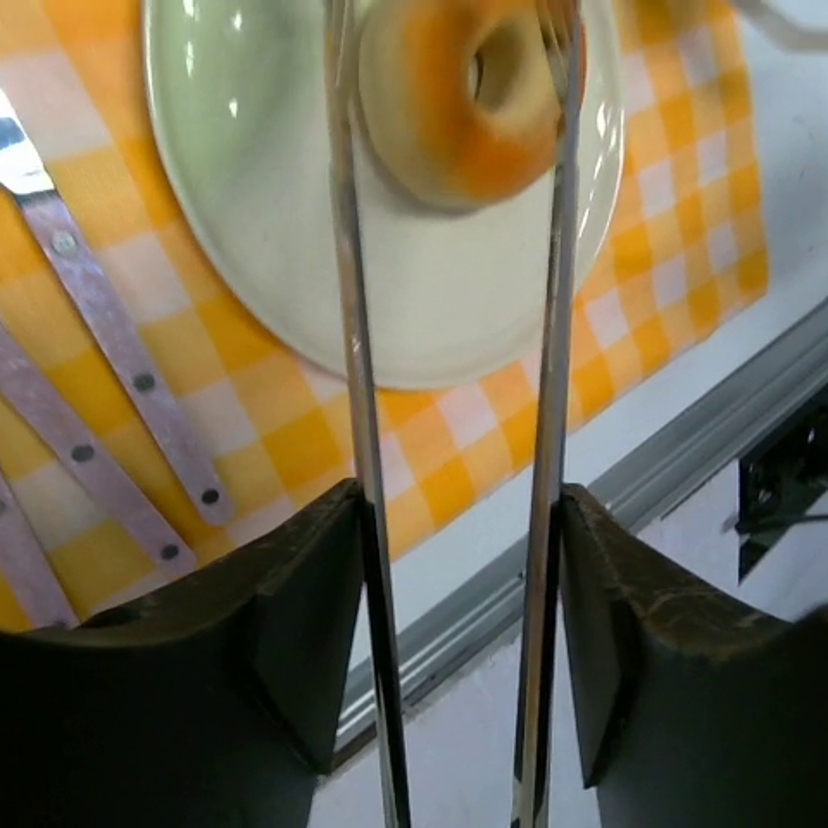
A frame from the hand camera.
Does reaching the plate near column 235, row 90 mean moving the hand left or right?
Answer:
Left.
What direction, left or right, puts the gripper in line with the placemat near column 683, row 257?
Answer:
Right.
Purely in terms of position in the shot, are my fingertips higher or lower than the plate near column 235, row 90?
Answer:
Lower.
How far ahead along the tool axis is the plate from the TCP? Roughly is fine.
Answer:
Approximately 135 mm.
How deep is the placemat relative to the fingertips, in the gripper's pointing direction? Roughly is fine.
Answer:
Approximately 233 mm.
